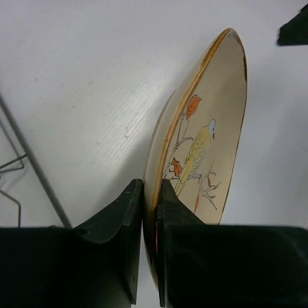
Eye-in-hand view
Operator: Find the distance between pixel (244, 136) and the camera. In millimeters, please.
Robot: 402 millimeters.
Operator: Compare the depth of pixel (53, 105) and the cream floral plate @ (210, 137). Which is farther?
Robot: Pixel (53, 105).
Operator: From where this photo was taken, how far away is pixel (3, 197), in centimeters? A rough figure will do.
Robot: 32 centimeters.
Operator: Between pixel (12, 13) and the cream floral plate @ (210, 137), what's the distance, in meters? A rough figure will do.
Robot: 0.33 meters.
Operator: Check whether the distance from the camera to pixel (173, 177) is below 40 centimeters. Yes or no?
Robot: Yes.
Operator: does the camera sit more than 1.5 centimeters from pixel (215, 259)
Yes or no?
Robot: Yes.
